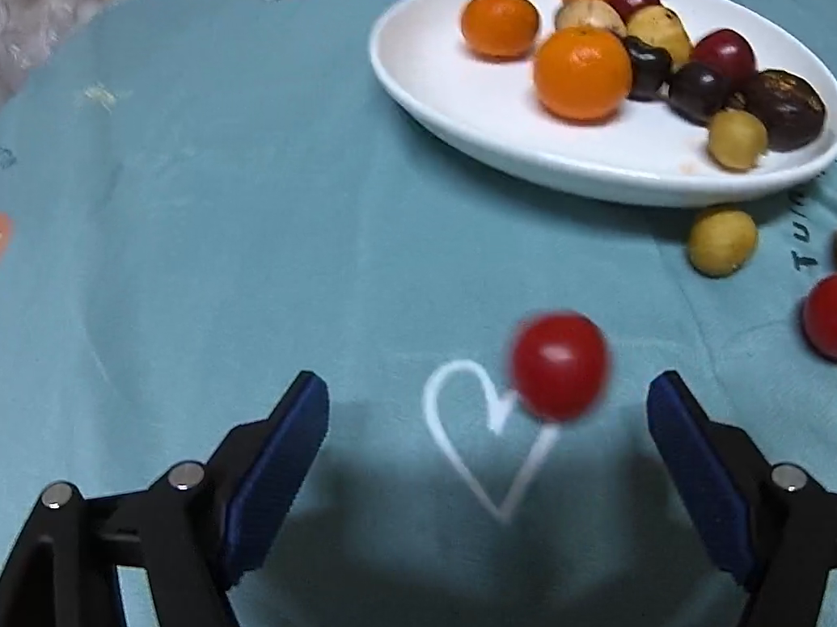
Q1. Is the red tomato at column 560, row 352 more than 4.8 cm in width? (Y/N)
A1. N.

